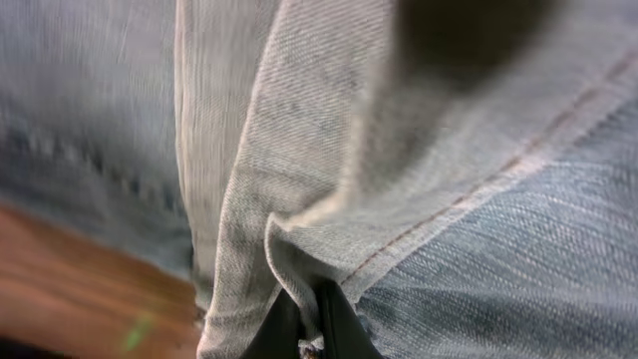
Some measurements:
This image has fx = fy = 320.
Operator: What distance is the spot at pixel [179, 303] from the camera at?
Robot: 208 millimeters
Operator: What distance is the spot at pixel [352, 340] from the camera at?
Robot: 61 millimeters
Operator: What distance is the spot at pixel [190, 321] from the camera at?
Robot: 216 millimeters
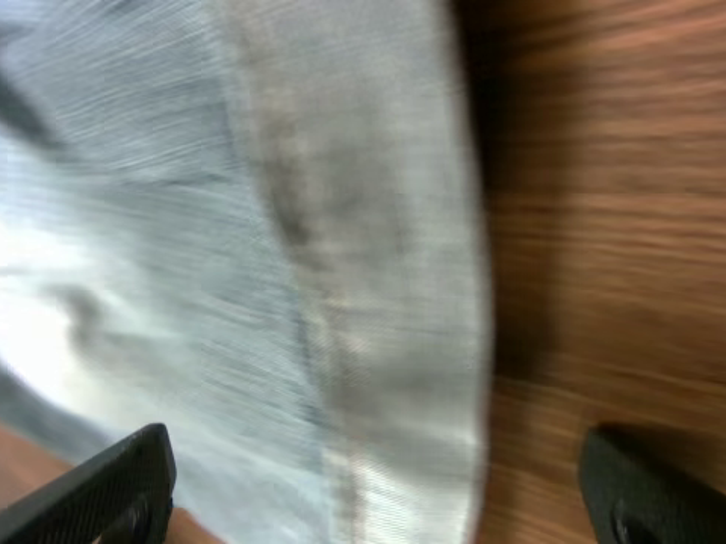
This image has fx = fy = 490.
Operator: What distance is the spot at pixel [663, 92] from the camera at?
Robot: 65 millimeters
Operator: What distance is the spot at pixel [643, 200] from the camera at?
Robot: 71 millimeters
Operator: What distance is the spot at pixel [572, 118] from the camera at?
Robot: 72 millimeters
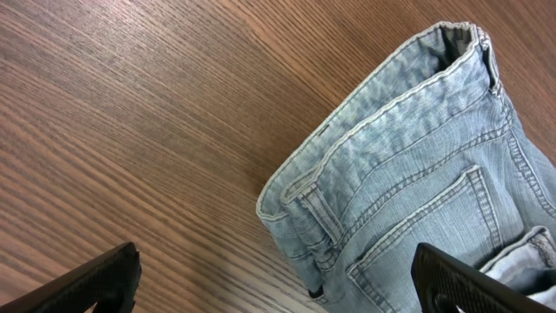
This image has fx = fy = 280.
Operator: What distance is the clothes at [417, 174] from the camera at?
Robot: 213 millimeters
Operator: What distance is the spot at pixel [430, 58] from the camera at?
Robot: 212 millimeters
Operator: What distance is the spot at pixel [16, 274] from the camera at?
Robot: 189 millimeters
